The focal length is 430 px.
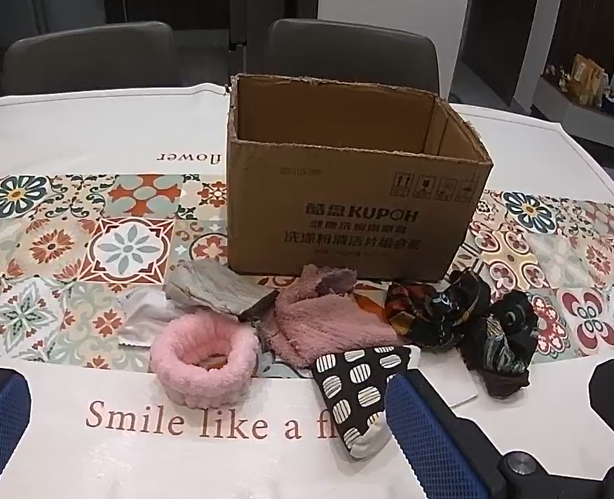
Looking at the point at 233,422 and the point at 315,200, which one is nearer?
the point at 233,422

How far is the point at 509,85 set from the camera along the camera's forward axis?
2.826 meters

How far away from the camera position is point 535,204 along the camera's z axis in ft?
1.976

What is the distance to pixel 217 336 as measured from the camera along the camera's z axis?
334 millimetres

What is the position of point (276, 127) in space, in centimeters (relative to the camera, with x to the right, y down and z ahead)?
(-3.0, -13.4, 46.2)

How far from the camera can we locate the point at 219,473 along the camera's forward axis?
0.929 ft

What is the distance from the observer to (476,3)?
10.264 ft

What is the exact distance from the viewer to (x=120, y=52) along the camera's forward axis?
0.718 metres

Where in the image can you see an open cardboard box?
(352, 188)

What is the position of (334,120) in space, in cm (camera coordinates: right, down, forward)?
(3.4, -14.1, 46.2)

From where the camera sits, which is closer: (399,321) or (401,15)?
(399,321)

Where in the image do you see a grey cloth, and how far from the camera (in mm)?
(212, 284), 346 mm

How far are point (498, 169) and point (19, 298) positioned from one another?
0.698 meters

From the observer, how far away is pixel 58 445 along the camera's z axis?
27.0 cm

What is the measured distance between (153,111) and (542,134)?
0.783 meters

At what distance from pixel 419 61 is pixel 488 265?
0.529m

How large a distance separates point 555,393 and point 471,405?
108 mm

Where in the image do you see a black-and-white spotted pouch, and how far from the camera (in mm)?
[360,391], 306 mm

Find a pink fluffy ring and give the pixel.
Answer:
[205,351]

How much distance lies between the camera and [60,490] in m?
0.245

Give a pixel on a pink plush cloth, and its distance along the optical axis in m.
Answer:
(324,321), 0.369 m

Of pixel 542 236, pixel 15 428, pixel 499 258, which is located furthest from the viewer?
pixel 542 236
